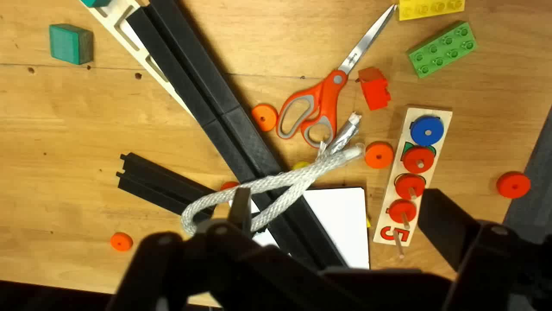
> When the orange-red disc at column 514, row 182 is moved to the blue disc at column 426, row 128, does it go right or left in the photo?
left
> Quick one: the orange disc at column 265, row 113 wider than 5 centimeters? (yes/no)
no
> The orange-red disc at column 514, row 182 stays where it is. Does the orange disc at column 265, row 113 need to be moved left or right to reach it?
right
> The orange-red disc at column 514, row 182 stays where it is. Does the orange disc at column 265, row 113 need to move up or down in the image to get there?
down
